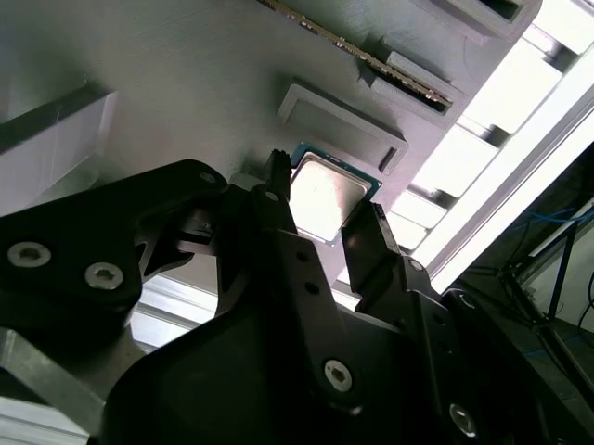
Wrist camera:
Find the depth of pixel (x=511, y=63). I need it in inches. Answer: About 6.3in
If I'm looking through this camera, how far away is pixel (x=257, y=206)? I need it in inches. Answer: About 4.2in
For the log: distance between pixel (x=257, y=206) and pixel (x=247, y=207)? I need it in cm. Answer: About 0.5cm
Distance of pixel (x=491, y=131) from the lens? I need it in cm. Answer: About 17.7cm
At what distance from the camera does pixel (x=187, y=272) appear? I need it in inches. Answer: About 8.6in
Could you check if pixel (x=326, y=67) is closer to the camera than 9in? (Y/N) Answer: Y
